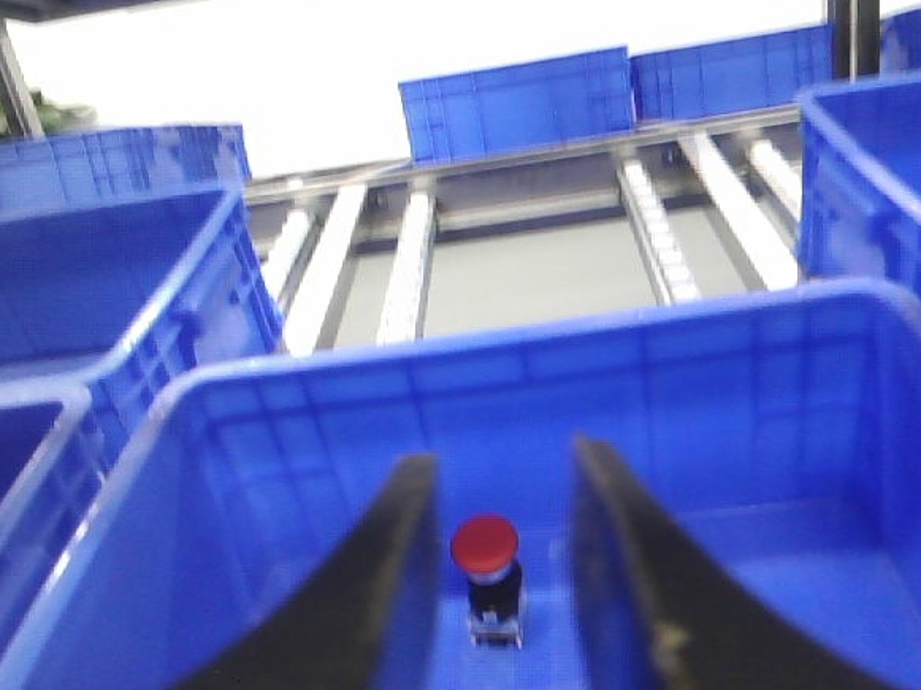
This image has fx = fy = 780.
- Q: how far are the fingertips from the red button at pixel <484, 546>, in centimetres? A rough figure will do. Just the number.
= 34
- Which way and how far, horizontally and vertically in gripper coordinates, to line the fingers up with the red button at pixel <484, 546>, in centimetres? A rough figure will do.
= 1 to the left and 22 down
